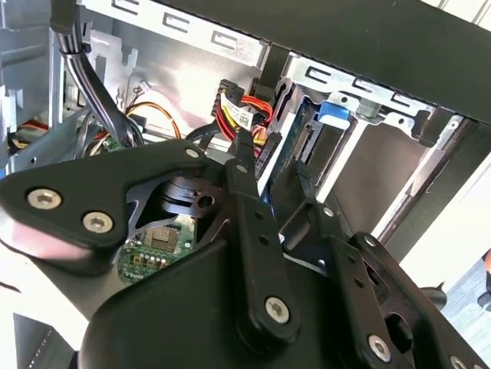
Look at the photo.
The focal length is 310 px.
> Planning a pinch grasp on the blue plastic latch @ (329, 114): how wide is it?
~1 centimeter
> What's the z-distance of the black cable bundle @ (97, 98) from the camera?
~19 centimeters
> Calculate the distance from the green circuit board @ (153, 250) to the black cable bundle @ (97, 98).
~26 centimeters
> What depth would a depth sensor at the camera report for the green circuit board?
~40 centimeters
